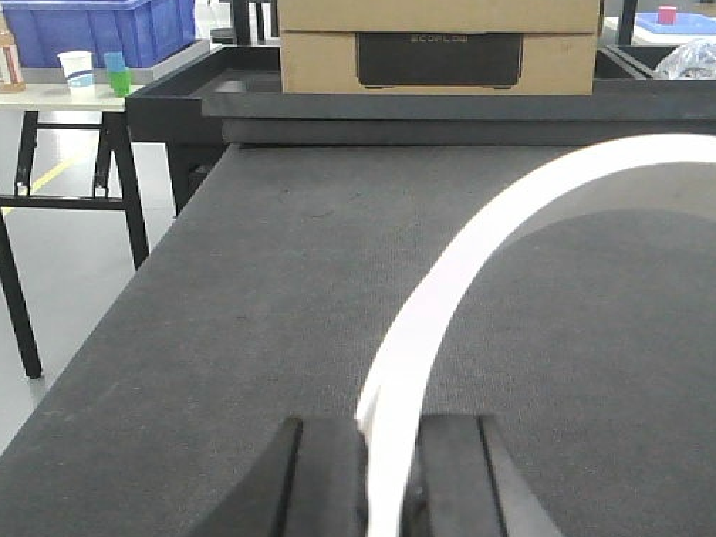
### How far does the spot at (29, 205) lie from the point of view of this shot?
About 64.2 in.

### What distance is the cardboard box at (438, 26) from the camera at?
It's 39.5 in away.

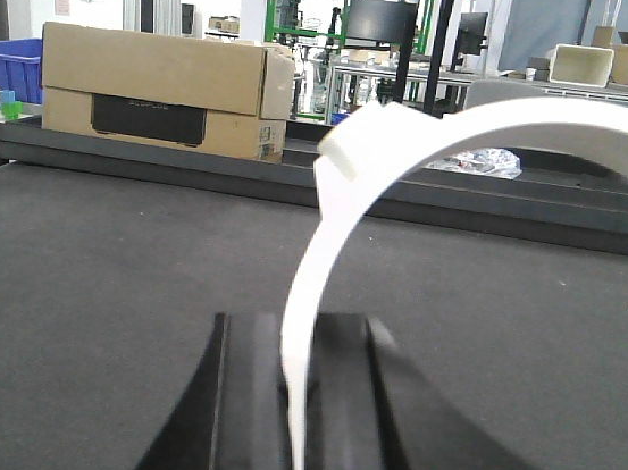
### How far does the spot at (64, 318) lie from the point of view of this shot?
About 25.9 in.

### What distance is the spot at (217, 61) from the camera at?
It's 41.8 in away.

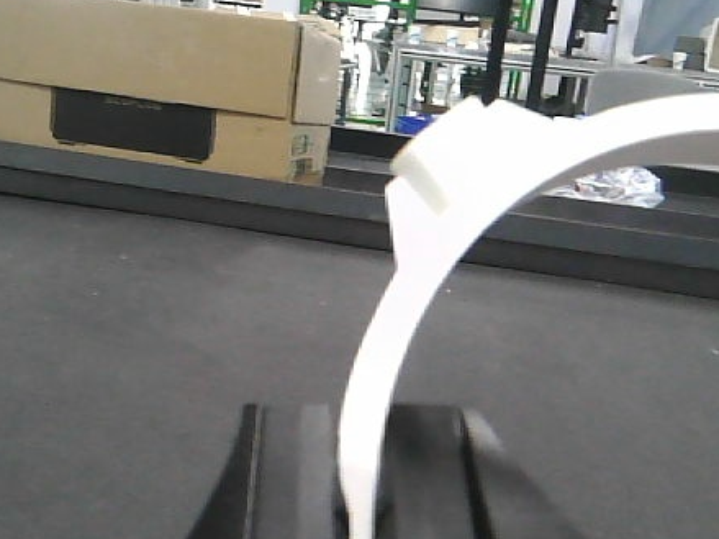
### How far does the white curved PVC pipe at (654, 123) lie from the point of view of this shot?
About 4.3 in.

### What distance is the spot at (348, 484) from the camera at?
It's 3.6 in away.

